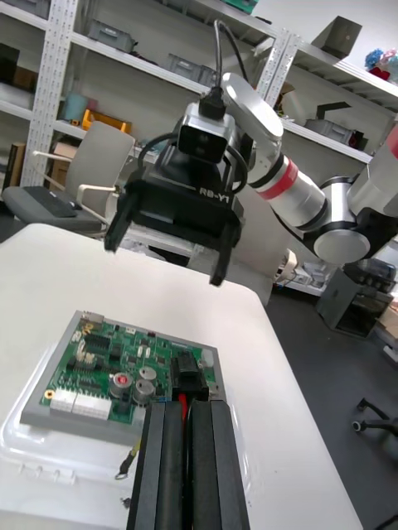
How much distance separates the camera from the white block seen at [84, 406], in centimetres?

27.8

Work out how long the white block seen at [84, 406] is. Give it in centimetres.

3.0

